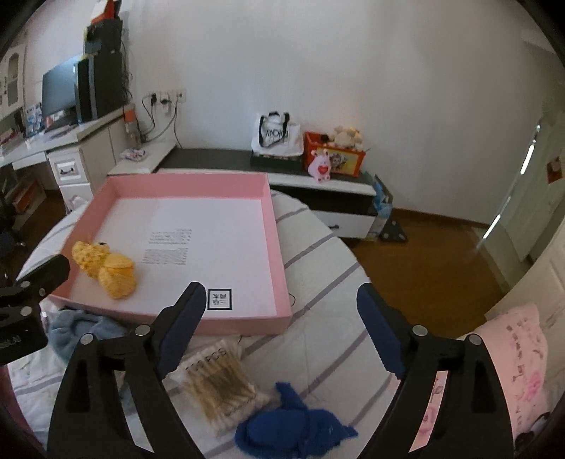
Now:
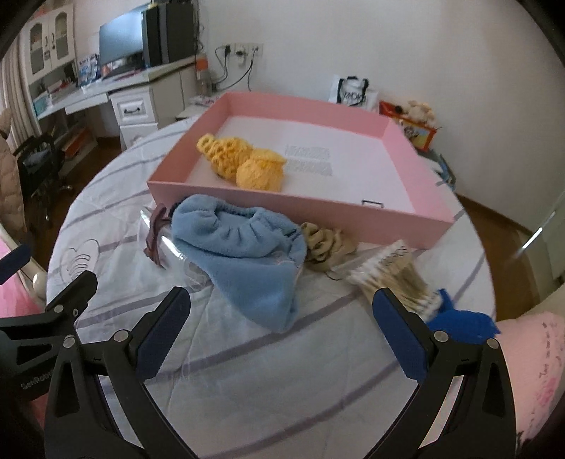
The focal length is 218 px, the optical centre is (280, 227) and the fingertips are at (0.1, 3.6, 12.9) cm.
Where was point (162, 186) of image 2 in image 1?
[49, 296]
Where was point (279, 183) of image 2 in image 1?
[130, 284]
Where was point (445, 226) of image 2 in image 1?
[285, 319]
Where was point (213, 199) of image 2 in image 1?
[71, 314]
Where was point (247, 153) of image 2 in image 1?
[101, 262]
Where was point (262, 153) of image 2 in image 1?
[112, 260]
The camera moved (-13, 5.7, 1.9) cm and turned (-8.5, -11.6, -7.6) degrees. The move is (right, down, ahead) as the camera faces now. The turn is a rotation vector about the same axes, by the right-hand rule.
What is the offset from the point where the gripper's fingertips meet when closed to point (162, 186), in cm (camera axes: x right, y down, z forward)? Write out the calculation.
Match in image 1: (49, 296)
Lens distortion: too large to triangulate
Estimated depth ≈ 16.2 cm
Right of the camera ≈ -9.9 cm
Down from the camera ≈ -3.4 cm
Offset = (right, down, depth) − fingertips = (-9.9, -3.4, 16.2) − (0.1, 3.6, 12.9) = (-10.0, -7.0, 3.3) cm
Between the fingers? no
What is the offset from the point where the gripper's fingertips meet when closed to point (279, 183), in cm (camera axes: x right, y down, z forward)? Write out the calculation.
Match in image 1: (130, 284)
Lens distortion: too large to triangulate
Estimated depth ≈ 21.3 cm
Right of the camera = (x − centre x) × depth / focal length = (279 − 280) × 21.3 / 218 = -0.1 cm
Down from the camera = (y − centre y) × depth / focal length = (183 − 227) × 21.3 / 218 = -4.3 cm
Offset = (right, down, depth) − fingertips = (-0.1, -4.3, 21.3) − (0.1, 3.6, 12.9) = (-0.2, -7.9, 8.4) cm
Between the fingers? no
